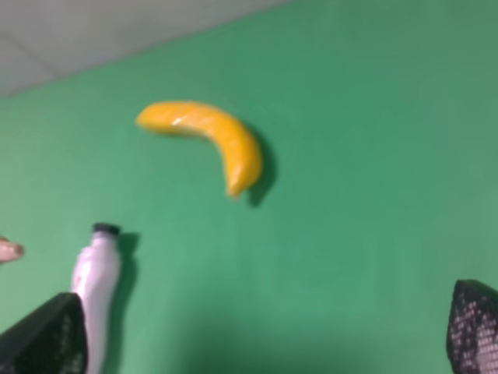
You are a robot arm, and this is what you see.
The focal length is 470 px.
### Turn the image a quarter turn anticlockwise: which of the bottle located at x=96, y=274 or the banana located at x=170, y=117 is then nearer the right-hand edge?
the bottle

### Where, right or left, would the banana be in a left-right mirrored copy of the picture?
right

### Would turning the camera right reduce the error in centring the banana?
no

